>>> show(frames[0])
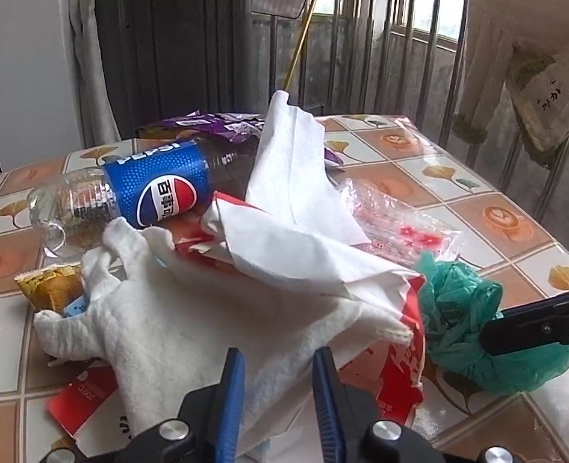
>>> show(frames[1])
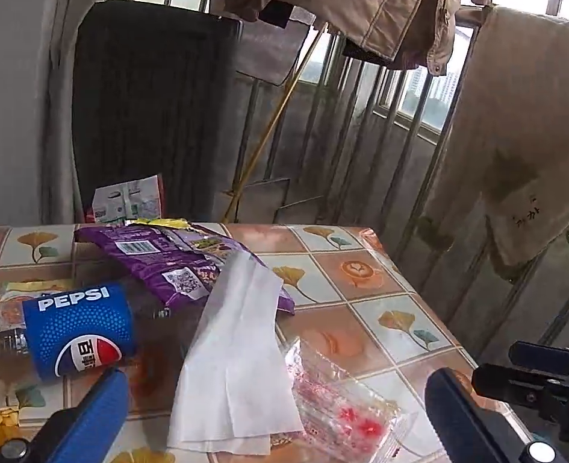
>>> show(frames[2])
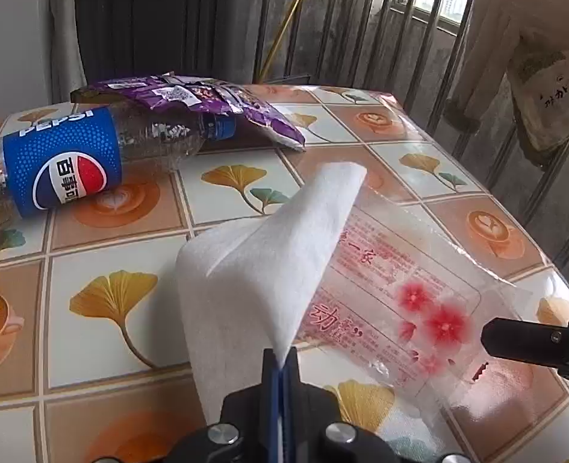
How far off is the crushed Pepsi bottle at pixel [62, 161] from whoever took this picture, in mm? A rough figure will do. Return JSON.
{"result_mm": 201}
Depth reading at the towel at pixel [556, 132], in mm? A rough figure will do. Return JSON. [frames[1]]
{"result_mm": 617}
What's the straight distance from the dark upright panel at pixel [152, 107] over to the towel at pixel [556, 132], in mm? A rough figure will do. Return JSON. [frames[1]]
{"result_mm": 1000}
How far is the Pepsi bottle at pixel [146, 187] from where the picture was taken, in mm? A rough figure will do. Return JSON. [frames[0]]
{"result_mm": 268}
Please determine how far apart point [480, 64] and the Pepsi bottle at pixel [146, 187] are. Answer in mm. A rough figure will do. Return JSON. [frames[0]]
{"result_mm": 896}
